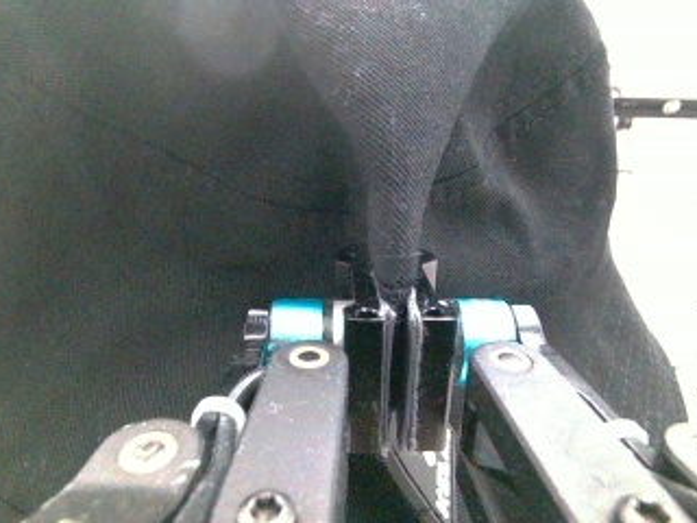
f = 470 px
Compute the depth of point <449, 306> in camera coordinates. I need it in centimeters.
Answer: Roughly 9.4 centimeters.
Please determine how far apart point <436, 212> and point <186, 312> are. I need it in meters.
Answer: Best guess: 0.092 meters.
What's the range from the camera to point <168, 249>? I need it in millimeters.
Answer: Estimated at 163 millimeters.
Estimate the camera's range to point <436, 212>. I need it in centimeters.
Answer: The depth is 15.8 centimeters.
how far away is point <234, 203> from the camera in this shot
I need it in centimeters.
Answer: Maybe 16.0 centimeters.
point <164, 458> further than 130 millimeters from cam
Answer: nope
